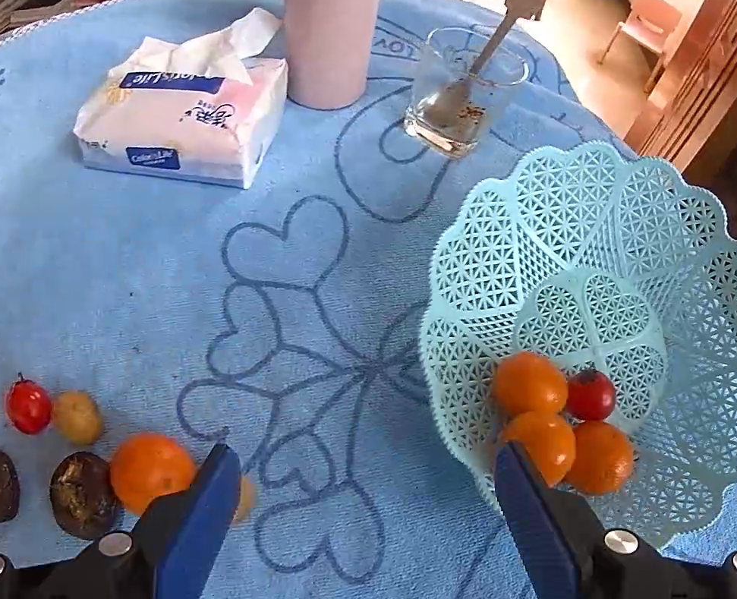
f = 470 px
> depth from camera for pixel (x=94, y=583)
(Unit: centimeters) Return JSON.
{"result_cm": 5.8}
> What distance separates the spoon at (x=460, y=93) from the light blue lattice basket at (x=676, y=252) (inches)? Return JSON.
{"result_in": 6.7}
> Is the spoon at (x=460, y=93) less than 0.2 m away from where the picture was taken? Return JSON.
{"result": false}
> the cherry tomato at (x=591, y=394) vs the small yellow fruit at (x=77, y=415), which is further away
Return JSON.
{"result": "cherry tomato"}
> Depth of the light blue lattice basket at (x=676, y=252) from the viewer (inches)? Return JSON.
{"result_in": 9.8}
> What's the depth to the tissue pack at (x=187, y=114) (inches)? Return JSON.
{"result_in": 9.5}
